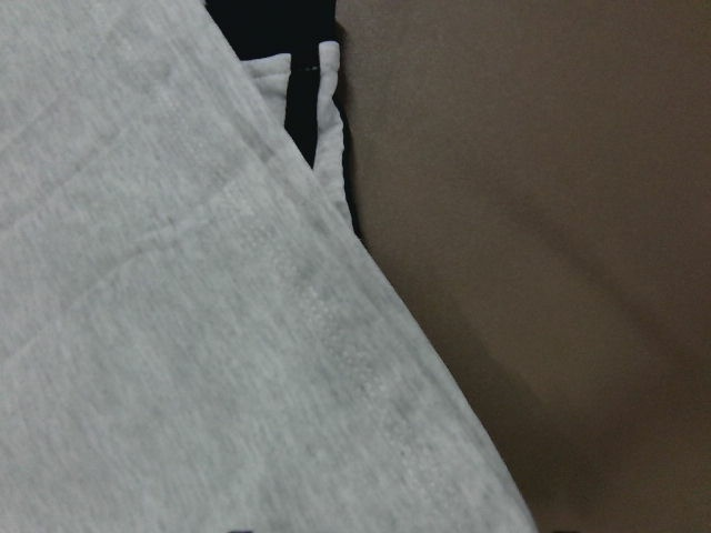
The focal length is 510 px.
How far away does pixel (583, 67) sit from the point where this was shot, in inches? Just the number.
6.5

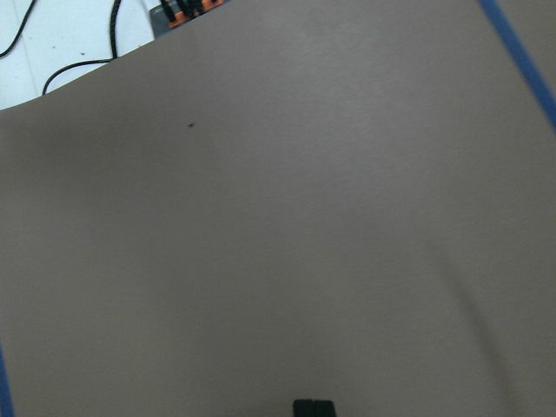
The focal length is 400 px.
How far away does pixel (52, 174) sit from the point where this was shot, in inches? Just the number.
11.8

